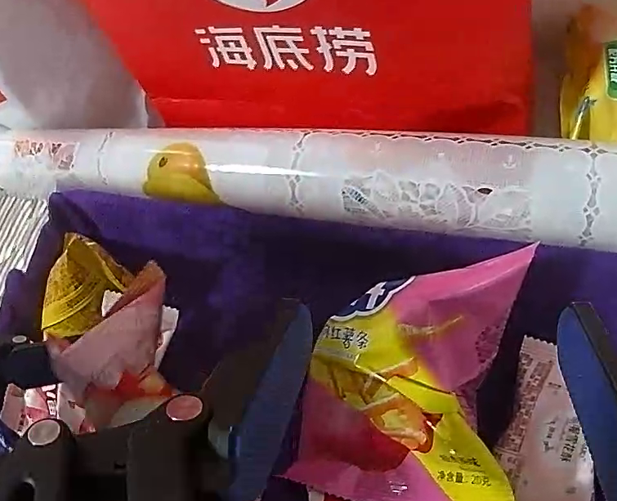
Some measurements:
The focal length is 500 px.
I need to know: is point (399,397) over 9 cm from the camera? yes
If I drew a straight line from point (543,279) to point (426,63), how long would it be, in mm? 104 mm
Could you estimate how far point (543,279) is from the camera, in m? 0.193 m
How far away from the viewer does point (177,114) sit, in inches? 11.9 in
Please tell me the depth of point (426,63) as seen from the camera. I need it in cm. 19.8 cm
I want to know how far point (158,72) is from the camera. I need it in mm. 270 mm
